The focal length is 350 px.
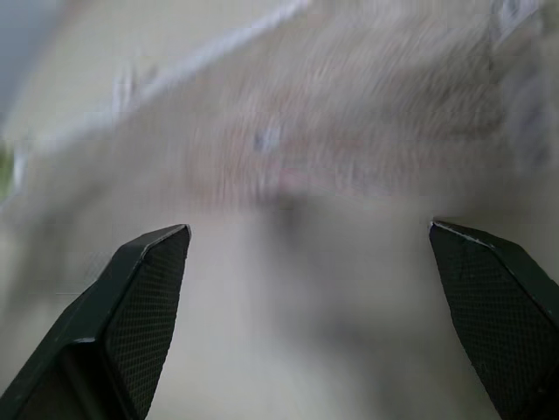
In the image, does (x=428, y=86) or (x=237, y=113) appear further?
(x=237, y=113)

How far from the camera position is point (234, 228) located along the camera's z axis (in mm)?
145

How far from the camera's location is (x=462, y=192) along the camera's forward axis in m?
0.092

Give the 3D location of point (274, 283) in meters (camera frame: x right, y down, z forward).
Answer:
(0.000, 0.026, 0.125)

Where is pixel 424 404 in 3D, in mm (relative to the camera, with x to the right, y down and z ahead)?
(36, 47, 83)

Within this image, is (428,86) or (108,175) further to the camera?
(108,175)

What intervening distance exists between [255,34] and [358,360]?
0.159 meters

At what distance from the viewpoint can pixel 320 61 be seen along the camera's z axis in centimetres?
14.0

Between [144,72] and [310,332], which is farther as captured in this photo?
[144,72]

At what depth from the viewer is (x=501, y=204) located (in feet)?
0.281

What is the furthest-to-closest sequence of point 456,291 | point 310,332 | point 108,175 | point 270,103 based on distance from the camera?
point 108,175
point 270,103
point 310,332
point 456,291

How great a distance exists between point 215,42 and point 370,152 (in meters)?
0.138

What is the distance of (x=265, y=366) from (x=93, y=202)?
19.9 cm

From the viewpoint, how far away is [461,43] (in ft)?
0.331

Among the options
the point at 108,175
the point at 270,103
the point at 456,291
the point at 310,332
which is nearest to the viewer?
the point at 456,291

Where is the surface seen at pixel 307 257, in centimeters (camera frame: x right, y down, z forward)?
(1.1, 1.7, 11.9)

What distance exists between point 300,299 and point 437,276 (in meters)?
0.044

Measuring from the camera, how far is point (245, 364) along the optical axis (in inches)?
4.75

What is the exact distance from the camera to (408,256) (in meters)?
0.098

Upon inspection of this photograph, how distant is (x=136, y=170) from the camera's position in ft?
0.730

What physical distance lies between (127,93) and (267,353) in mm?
237

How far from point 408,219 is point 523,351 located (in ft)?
0.148

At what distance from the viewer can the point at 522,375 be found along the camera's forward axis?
0.205 ft
